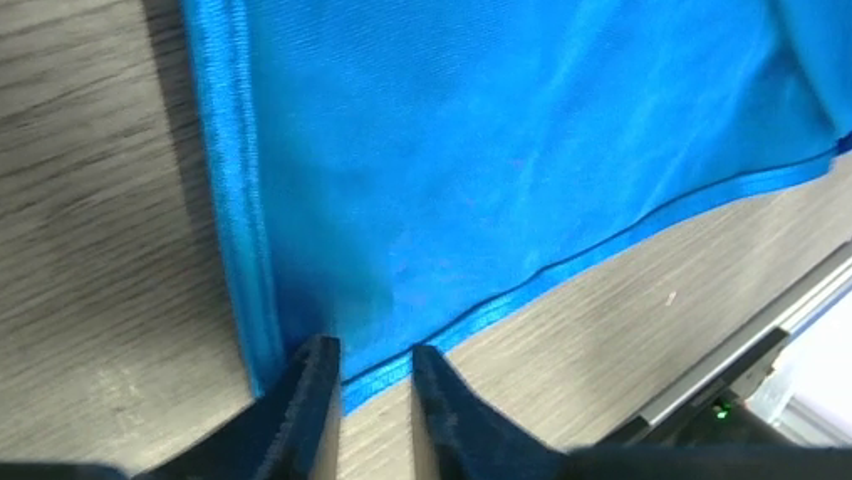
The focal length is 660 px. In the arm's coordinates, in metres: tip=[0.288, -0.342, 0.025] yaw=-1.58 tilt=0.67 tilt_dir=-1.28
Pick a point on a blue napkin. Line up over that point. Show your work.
Blue napkin: pixel (477, 73)
Going straight down, the gripper lands at: (352, 329)
Gap right in the image: about 0.033 m
Gap up in the image: about 0.054 m
Image right, in the arm's axes = (cos(yaw), sin(yaw)) = (cos(-1.58), sin(-1.58)) = (-0.009, -1.000)
Image up, in the arm's axes = (-sin(yaw), cos(yaw)) = (1.000, -0.009)
Move = gap right * image right + gap up * image up = 0.033 * (-0.009, -1.000) + 0.054 * (1.000, -0.009) = (0.054, -0.033) m
Target = tip + move = (0.288, -0.342) + (0.054, -0.033) = (0.342, -0.375) m
Length of the move = sqrt(0.054^2 + (-0.033)^2) = 0.063 m
Lined up to begin with (within 0.02 m)? 0.063 >= 0.02, so no
